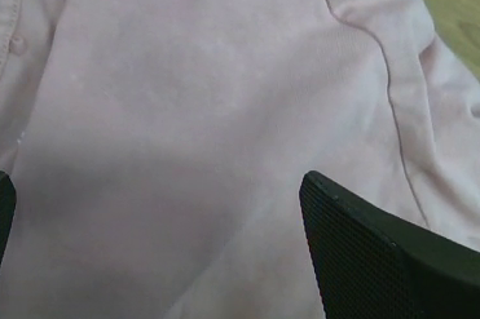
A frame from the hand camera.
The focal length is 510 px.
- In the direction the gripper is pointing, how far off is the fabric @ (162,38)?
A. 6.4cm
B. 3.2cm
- A.
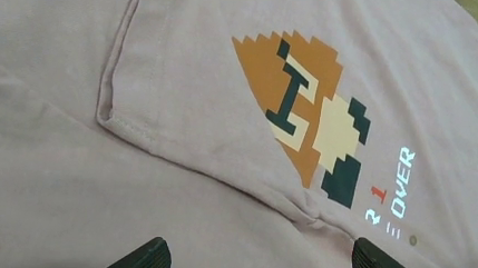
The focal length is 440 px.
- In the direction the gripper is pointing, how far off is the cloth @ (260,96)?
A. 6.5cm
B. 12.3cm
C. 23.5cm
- B.
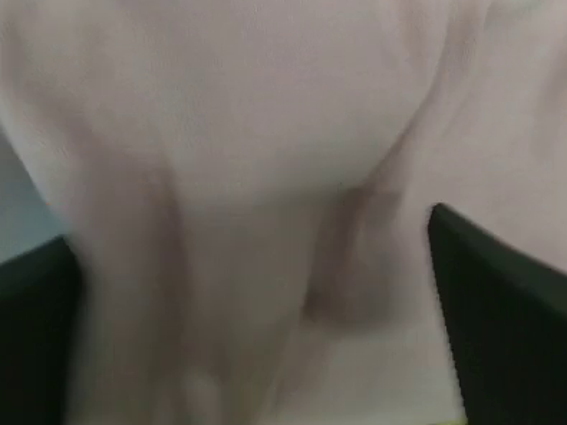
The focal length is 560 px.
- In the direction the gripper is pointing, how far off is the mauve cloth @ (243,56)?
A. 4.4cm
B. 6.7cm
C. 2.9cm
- A.
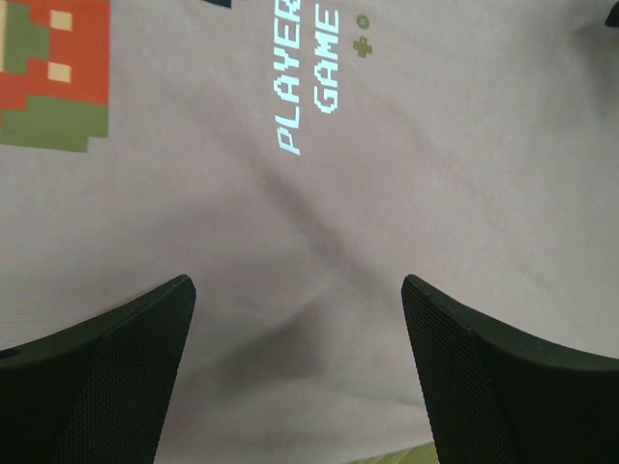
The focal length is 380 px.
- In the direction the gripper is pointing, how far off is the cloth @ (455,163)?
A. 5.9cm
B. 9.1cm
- B.
